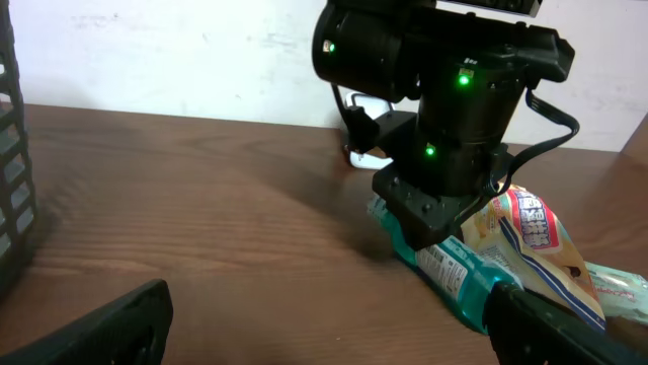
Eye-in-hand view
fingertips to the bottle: 245 millimeters.
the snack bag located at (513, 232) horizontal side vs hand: Right.
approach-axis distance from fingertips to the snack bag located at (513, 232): 220 millimeters.
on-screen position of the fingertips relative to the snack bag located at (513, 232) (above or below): Below.
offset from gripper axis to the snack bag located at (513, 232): 200 millimeters right / 128 millimeters down.
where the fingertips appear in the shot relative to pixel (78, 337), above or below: Above.
